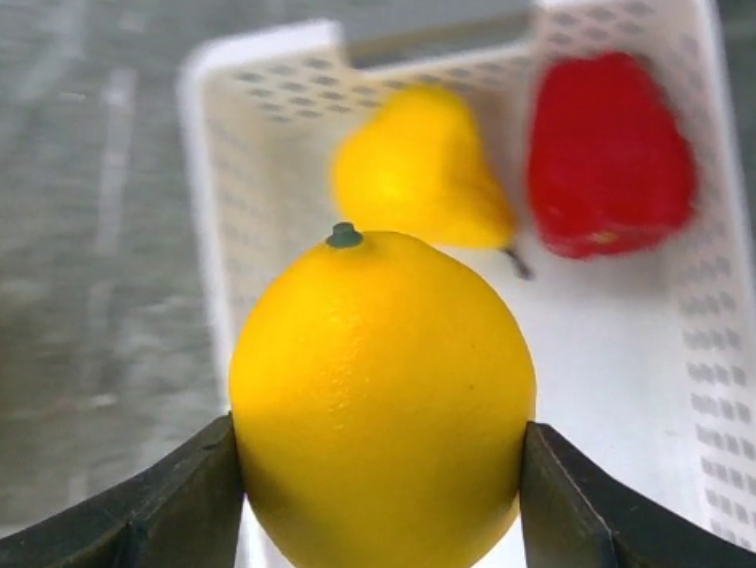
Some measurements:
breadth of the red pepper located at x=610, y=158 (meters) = 0.066
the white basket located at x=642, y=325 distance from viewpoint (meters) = 0.347
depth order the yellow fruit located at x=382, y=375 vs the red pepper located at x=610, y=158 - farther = red pepper
